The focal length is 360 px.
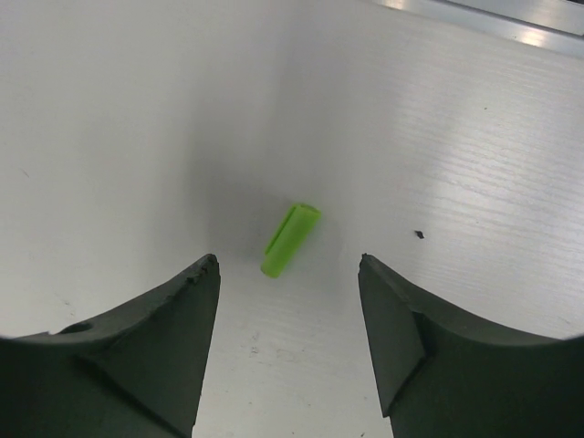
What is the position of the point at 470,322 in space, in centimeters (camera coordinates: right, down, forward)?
(4.0, 2.3, 8.0)

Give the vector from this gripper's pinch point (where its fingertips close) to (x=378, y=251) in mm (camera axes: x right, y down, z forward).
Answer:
(44, -3, 27)

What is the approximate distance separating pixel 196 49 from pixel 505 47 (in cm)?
13.0

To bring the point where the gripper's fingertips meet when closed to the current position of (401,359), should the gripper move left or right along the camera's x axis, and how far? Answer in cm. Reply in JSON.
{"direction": "right", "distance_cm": 3.1}

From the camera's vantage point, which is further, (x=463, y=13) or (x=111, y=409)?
(x=463, y=13)

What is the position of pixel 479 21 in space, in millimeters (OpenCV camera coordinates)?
(75, -80, 141)

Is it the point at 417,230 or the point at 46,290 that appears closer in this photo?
the point at 417,230

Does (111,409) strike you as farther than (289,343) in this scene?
No

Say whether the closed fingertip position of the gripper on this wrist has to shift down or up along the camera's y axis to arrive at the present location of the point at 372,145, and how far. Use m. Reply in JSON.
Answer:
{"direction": "up", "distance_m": 0.052}

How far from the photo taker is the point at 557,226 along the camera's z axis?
161 millimetres

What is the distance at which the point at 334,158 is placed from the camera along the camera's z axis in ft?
0.541

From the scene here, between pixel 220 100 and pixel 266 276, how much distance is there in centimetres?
9.1

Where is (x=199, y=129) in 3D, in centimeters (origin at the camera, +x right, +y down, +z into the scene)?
(-4.5, -4.4, 16.9)

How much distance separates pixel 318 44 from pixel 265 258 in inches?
4.06

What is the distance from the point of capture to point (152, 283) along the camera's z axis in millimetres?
199

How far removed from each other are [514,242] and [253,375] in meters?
0.158

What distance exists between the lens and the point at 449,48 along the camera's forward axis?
145 mm

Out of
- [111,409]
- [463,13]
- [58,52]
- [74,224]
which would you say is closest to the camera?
[111,409]

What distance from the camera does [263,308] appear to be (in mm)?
195

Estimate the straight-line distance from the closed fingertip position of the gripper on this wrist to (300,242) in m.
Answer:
0.028

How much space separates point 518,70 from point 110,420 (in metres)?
0.179

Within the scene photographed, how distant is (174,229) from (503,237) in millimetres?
163

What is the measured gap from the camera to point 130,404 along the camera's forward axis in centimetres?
6.9

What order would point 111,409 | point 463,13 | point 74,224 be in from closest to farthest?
point 111,409, point 463,13, point 74,224

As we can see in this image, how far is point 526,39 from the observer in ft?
0.462

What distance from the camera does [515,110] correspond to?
149mm

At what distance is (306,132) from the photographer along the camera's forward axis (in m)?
0.163
